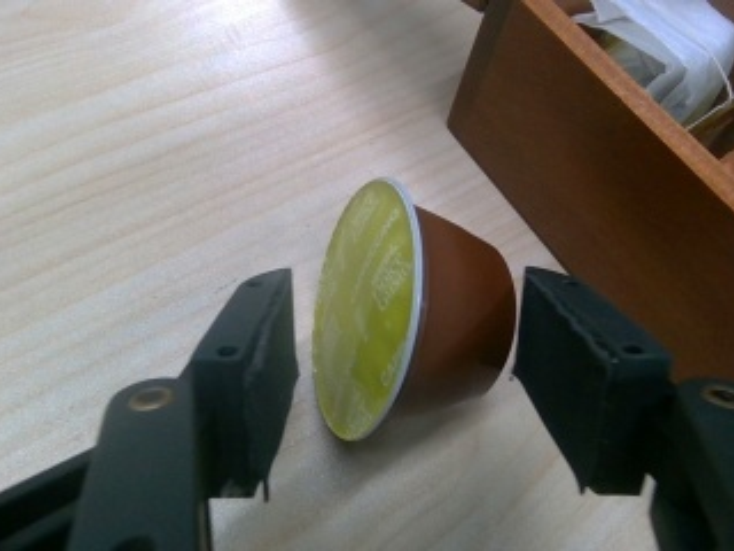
<question>How far into the scene is the spot at (x=138, y=173), counting from the camera?</question>
<answer>0.141 m</answer>
<question>Please report the distance between the lens and the coffee capsule seen at (x=414, y=308).</question>
<answer>0.070 m</answer>
<question>From the coffee capsule seen at (x=414, y=308), how far is the box wall seen at (x=652, y=196)?</question>
<answer>0.069 m</answer>
<question>What's the depth of the spot at (x=115, y=269) in this frame?</question>
<answer>0.129 m</answer>
